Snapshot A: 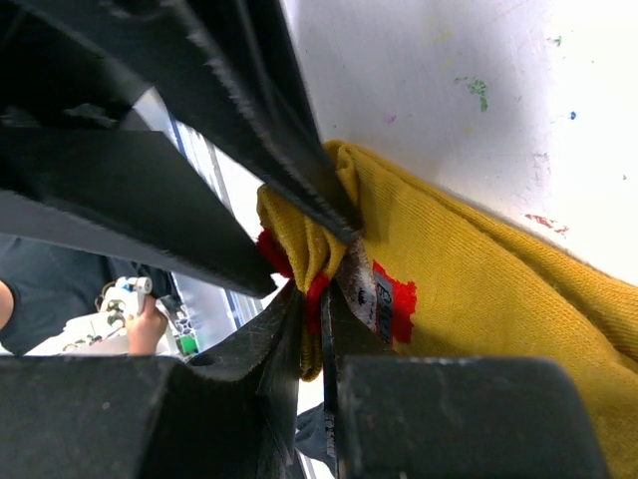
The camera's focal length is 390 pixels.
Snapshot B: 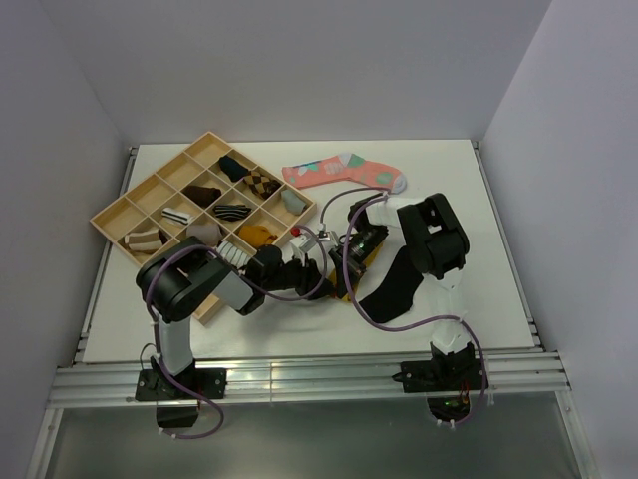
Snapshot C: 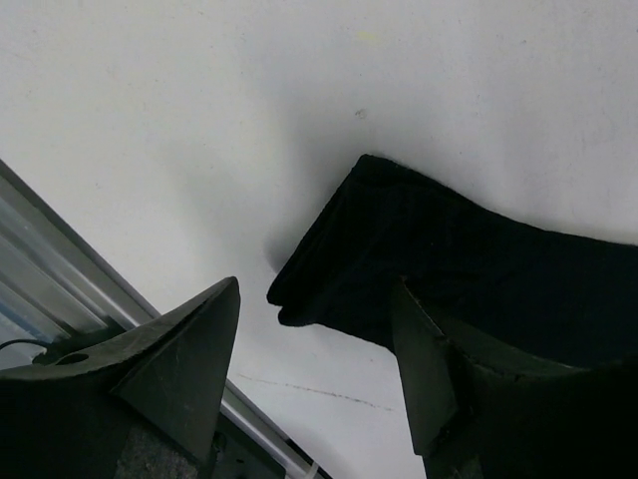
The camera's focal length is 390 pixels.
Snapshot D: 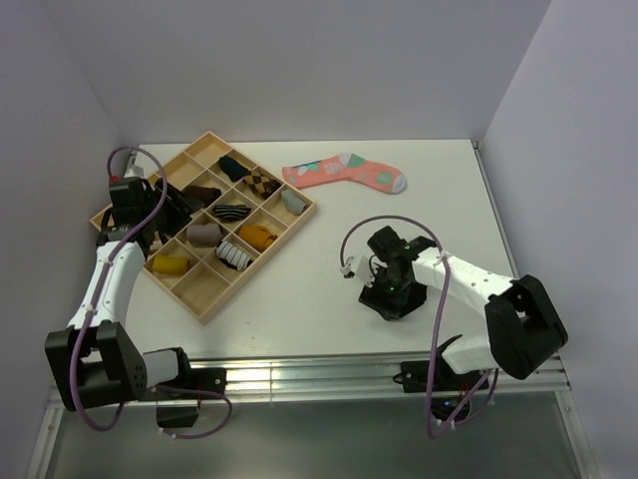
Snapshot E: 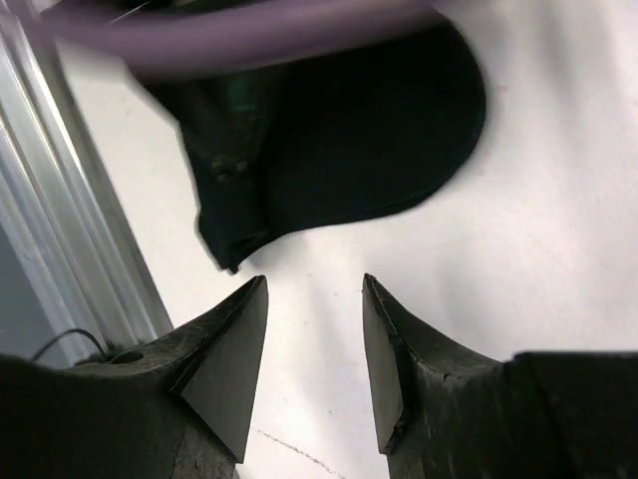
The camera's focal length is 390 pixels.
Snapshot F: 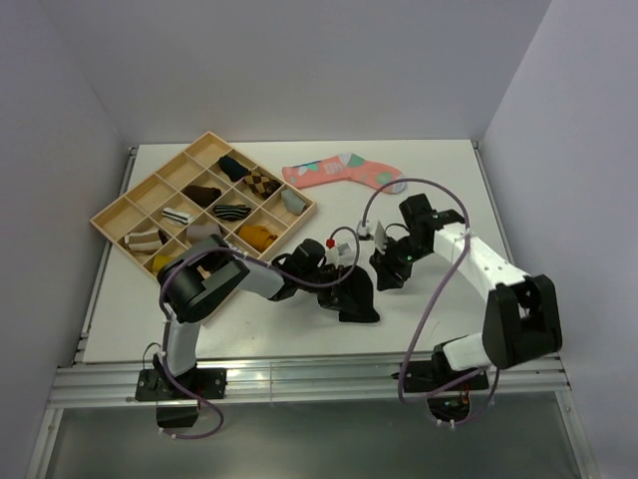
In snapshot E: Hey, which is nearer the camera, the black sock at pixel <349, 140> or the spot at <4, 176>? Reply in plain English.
the black sock at pixel <349, 140>
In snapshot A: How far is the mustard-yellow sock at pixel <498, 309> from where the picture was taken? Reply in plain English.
Roughly 8.7 centimetres.
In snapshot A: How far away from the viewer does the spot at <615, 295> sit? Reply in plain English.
It's roughly 7.0 centimetres from the lens.
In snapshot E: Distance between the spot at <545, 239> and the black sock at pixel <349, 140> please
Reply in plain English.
They're about 11.1 centimetres apart.
